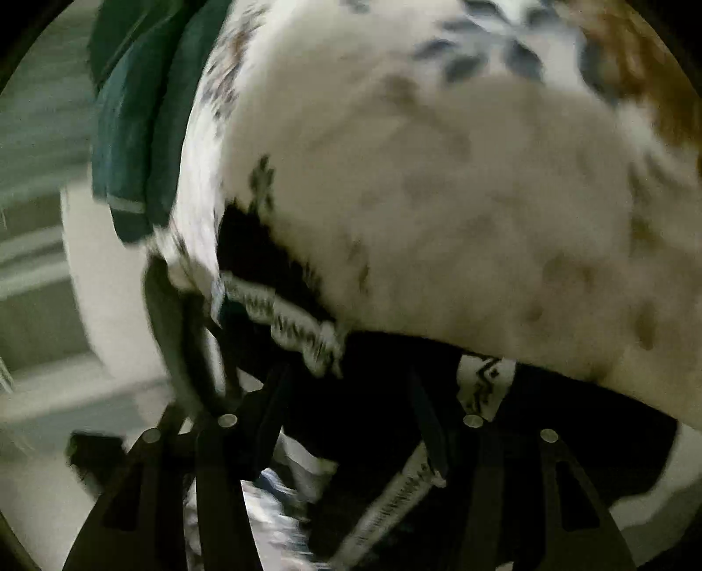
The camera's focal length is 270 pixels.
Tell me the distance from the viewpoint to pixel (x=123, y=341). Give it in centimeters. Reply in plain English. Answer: Pixel (x=123, y=341) lies at roughly 118.8 centimeters from the camera.
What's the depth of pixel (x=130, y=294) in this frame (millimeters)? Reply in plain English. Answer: Measured from the camera, pixel (x=130, y=294) is 1122 millimeters away.
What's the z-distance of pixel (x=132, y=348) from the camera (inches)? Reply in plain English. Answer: The distance from the camera to pixel (x=132, y=348) is 49.6 inches.
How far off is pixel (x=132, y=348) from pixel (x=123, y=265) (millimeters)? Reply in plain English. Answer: The straight-line distance between pixel (x=123, y=265) and pixel (x=132, y=348) is 590 millimeters.
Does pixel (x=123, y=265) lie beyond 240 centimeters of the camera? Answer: no
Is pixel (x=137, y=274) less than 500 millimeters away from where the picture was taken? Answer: no
